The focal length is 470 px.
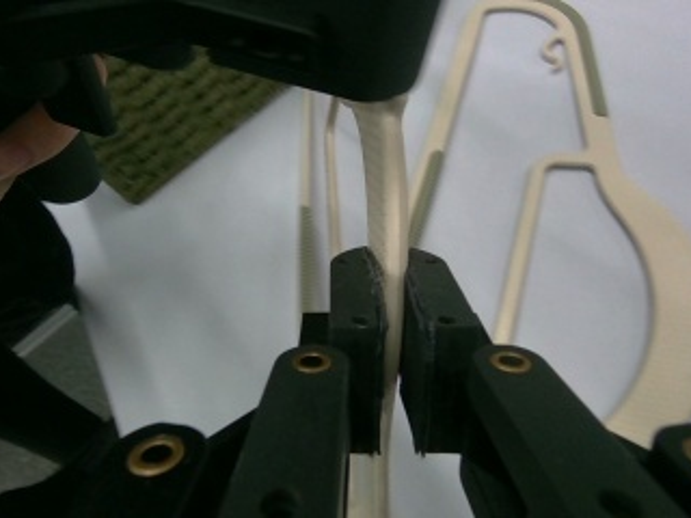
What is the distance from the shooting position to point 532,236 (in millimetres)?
201

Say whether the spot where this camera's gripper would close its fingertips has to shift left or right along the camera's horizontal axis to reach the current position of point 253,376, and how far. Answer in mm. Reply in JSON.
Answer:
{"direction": "left", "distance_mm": 50}

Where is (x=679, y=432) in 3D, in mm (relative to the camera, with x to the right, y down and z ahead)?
(42, 22, 59)

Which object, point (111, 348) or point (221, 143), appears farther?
point (221, 143)

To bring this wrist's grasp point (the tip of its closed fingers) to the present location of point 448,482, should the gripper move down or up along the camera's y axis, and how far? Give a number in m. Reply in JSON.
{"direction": "down", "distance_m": 0.071}

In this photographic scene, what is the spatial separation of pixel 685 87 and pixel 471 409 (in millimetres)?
220

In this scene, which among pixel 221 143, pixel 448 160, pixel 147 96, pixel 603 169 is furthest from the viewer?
pixel 221 143

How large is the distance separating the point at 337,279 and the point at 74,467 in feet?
1.282

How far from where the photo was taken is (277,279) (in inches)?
9.37

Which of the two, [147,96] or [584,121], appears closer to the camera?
[584,121]

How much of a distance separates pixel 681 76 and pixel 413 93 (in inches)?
5.18

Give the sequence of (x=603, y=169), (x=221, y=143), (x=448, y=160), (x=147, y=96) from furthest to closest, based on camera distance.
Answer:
(x=221, y=143)
(x=147, y=96)
(x=448, y=160)
(x=603, y=169)

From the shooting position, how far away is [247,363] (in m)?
0.217

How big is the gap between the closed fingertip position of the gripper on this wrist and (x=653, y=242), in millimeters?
130

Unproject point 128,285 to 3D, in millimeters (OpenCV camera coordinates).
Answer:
(-128, 16, 275)

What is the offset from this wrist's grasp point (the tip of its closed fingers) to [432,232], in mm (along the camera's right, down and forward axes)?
(32, -19, 108)

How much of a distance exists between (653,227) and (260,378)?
0.174m

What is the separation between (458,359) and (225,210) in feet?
0.742

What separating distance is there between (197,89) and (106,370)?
6.81 inches

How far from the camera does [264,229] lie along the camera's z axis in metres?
0.260

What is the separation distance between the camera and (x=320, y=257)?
236 mm

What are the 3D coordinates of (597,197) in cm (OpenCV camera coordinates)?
(10.8, -2.6, 20.1)

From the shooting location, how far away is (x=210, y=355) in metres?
0.227

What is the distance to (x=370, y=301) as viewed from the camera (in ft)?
0.288

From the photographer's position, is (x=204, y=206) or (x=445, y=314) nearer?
(x=445, y=314)

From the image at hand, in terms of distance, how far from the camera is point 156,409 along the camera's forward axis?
221 millimetres

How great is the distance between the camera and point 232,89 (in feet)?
0.990
